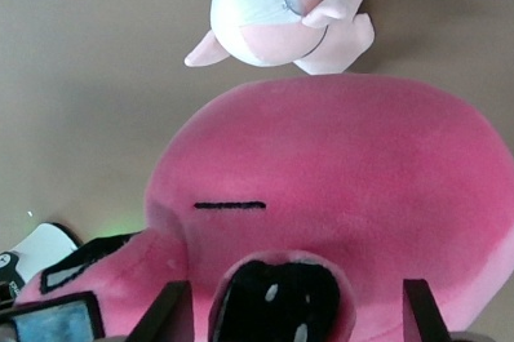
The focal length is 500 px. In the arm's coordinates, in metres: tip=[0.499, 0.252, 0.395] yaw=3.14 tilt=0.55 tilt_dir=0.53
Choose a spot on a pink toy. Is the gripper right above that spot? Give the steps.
Pink toy: at (308, 192)
Going straight down, the gripper lands at: (297, 298)
Offset right in the image ≈ -0.015 m (measured parallel to the ground, though from here the point appears right of the landing spot)
Offset up in the image ≈ 0.017 m
Image right, in the arm's axes = (cos(yaw), sin(yaw)) = (cos(3.14), sin(3.14)) = (-1.000, 0.002)
Image up, in the arm's axes = (-sin(yaw), cos(yaw)) = (-0.002, -1.000)
Move = offset right · image right + offset up · image up = -0.015 · (-1.000, 0.002) + 0.017 · (-0.002, -1.000) = (0.015, -0.017) m
Target = tip + move = (0.499, 0.252) + (0.015, -0.017) = (0.514, 0.235) m
Distance to move = √(0.015² + (-0.017)²) = 0.023 m
Lined up (within 0.02 m)? 0.023 ≥ 0.02, so no
